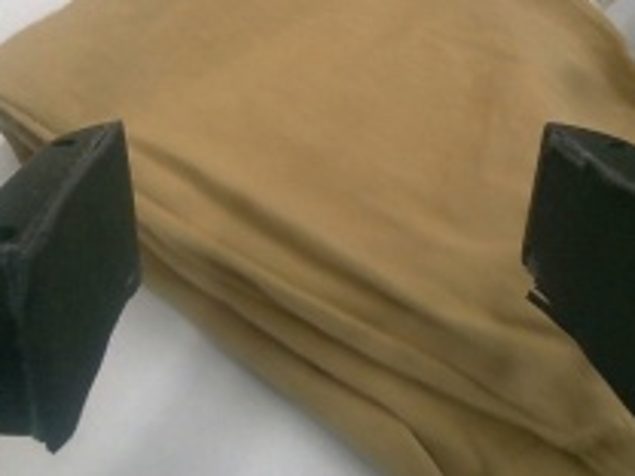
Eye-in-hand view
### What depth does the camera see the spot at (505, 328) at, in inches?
Close to 6.4 inches.

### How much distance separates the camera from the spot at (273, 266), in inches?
6.4 inches, roughly.

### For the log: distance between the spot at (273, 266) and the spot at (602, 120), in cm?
Roughly 11.4 centimeters in a straight line.

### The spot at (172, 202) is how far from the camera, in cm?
It's roughly 16.2 centimeters from the lens.

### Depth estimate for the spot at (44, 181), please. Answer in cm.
I'd estimate 8.3 centimeters.

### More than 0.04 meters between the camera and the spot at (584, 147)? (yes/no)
Yes.

